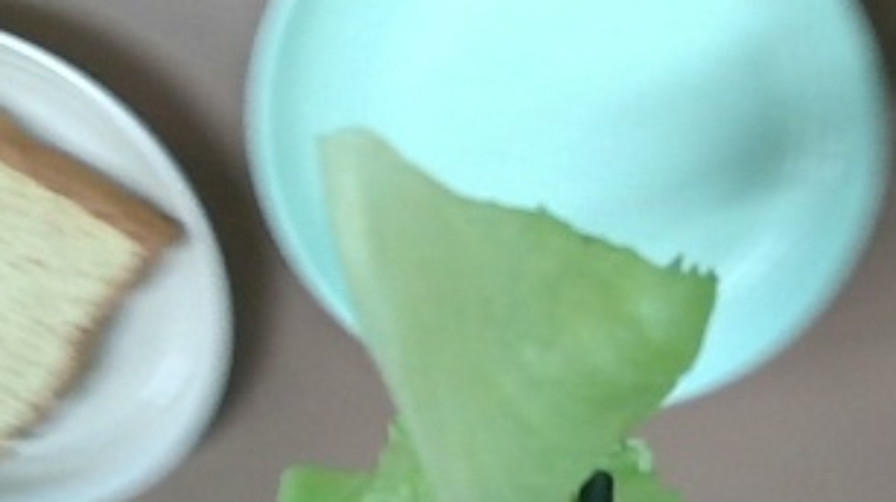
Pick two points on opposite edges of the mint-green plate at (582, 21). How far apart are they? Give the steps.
True size ≈ 19.9 cm
Edges: (260, 32), (885, 169)
Size in pixels = √((885 − 260)² + (169 − 32)²) = 640 px
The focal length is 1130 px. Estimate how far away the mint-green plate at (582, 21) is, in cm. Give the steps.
Depth = focal length × true size / size in pixels = 1130 × 19.9 / 640 = 35.1 cm
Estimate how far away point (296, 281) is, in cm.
40.7
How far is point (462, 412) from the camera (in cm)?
13.4
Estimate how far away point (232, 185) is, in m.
0.395
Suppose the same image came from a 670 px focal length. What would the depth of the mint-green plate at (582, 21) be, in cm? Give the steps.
Depth = focal length × true size / size in pixels = 670 × 19.9 / 640 = 20.8 cm
